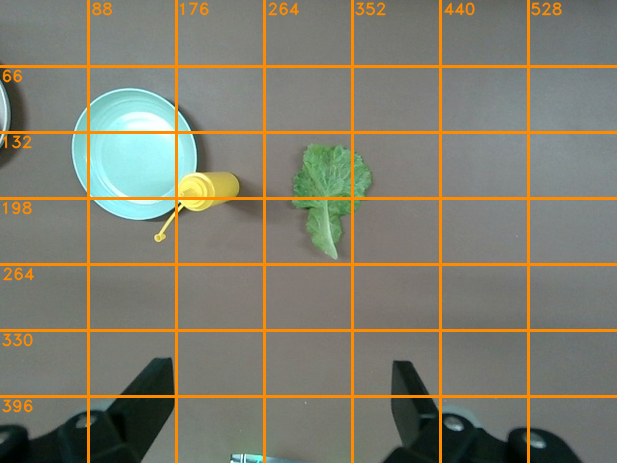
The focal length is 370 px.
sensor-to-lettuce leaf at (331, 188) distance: 57 cm.
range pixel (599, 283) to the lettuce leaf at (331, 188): 45 cm.
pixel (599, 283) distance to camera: 59 cm.
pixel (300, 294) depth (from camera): 62 cm.
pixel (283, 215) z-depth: 60 cm.
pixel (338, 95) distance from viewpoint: 56 cm.
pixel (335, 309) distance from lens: 62 cm.
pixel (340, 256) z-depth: 61 cm.
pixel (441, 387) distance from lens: 63 cm.
